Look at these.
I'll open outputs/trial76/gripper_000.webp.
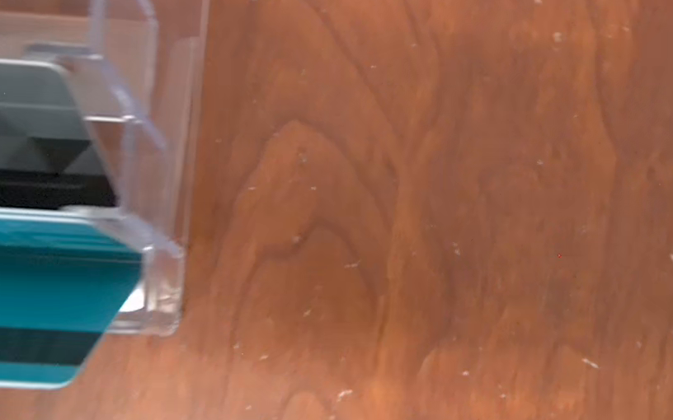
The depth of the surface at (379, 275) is 170 millimeters.
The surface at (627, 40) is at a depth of 175 millimeters.
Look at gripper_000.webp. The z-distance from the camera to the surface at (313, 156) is 170 millimeters.
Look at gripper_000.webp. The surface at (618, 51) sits 175 millimeters from the camera.
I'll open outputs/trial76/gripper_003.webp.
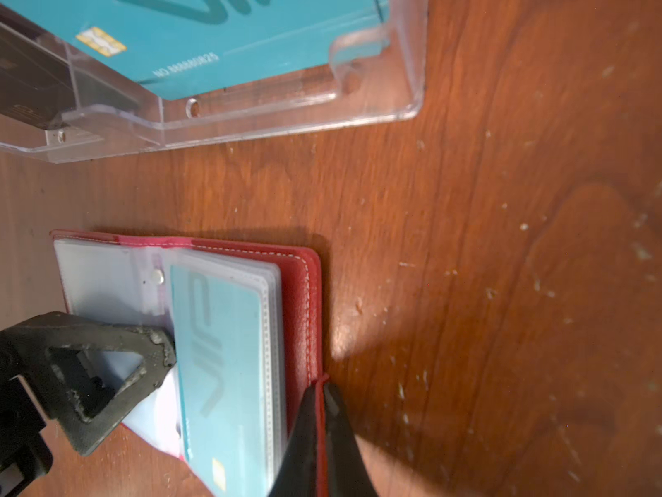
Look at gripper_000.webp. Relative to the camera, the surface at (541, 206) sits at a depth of 172 millimeters.
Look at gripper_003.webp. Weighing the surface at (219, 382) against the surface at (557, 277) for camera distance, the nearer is the surface at (557, 277).
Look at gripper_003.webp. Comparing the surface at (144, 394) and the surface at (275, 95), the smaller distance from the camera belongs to the surface at (275, 95).
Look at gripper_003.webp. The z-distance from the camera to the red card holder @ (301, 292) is 93 millimeters.
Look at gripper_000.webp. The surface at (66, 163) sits 114 millimeters from the camera.
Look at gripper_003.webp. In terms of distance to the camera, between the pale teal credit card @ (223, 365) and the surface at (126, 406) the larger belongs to the surface at (126, 406).
